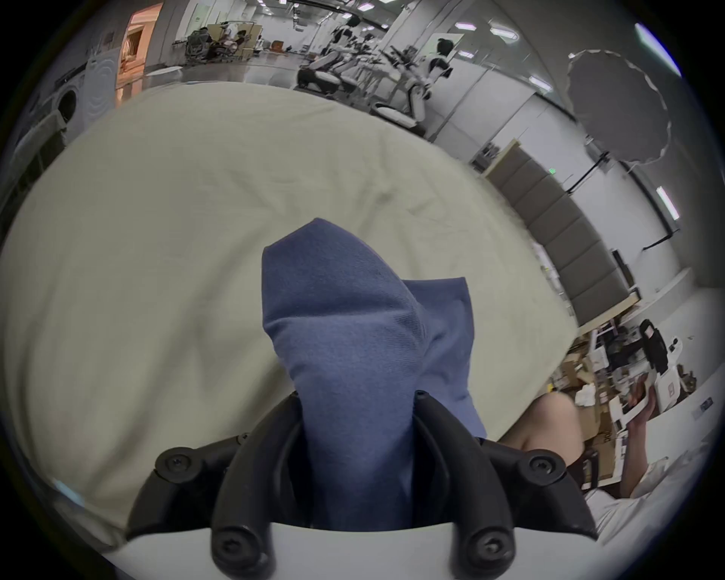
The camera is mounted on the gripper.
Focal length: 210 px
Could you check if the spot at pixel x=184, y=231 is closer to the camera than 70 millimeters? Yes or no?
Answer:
no
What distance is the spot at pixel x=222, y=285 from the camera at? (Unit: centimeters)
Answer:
15.7 centimeters
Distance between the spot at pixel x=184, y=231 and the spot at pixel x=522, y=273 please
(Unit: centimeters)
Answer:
74.3 centimeters
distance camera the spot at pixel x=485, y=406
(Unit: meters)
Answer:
0.214 meters
